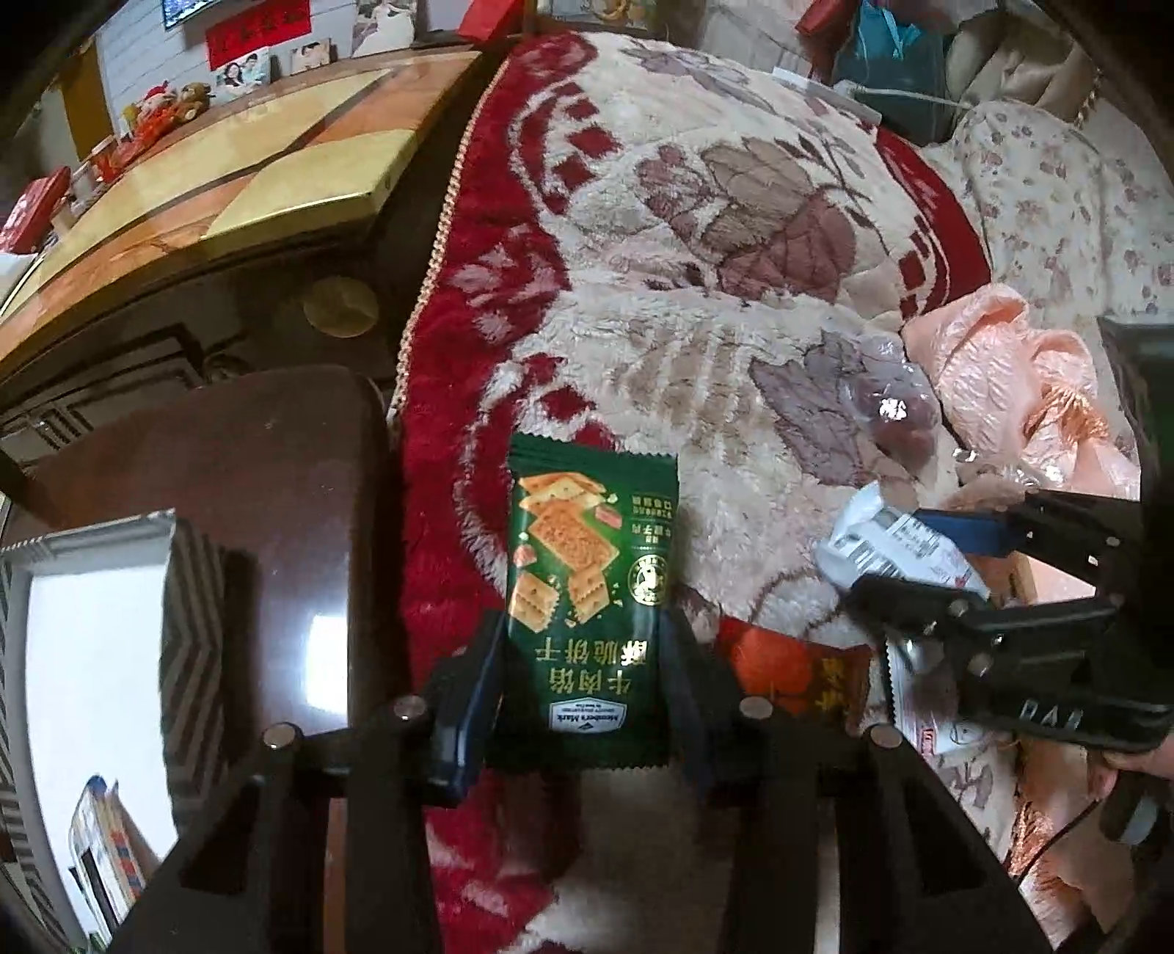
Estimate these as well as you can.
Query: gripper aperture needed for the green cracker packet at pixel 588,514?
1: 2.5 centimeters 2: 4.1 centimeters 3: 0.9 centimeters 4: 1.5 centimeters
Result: 2
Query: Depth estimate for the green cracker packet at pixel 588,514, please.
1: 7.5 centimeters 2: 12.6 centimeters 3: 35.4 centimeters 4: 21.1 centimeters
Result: 2
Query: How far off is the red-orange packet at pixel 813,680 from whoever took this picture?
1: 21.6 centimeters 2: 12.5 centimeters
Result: 2
